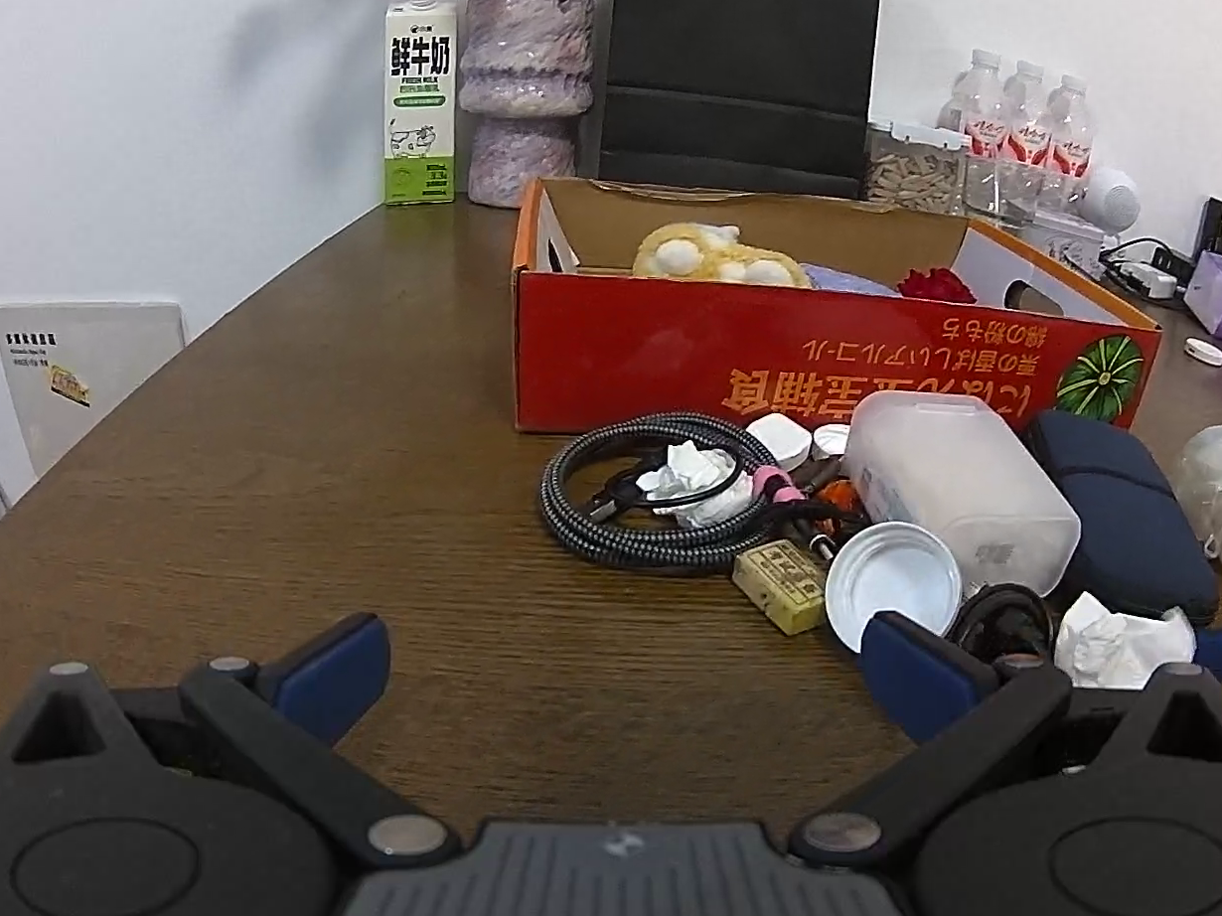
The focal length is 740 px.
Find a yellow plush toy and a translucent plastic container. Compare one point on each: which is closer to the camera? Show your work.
Yellow plush toy: pixel (690, 252), depth: about 39.7 cm
Translucent plastic container: pixel (939, 463), depth: about 24.1 cm
Depths: 24.1 < 39.7
Closer: translucent plastic container
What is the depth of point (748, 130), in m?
0.661
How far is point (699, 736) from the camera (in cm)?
18.5
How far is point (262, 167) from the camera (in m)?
0.791
